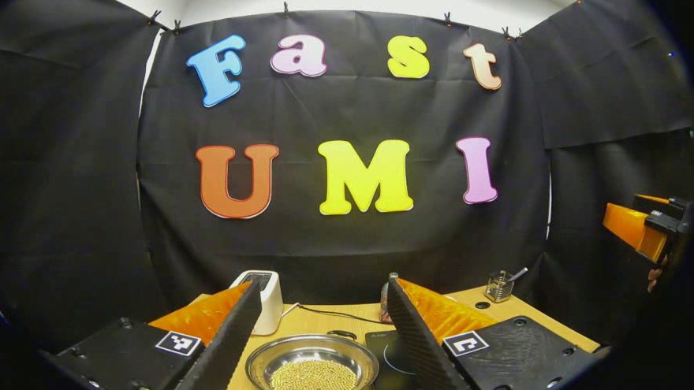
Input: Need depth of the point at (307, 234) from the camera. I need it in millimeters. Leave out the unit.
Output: 857
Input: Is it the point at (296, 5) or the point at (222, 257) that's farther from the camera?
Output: point at (296, 5)
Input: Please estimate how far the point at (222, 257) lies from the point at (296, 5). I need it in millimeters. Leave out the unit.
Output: 1418
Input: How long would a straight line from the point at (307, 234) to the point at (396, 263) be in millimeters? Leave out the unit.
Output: 346
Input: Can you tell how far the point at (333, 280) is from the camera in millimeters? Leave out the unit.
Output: 864
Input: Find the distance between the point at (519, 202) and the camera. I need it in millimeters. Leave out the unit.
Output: 857
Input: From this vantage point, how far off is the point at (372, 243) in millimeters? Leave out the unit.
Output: 883
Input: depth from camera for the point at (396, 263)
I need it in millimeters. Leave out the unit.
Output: 893
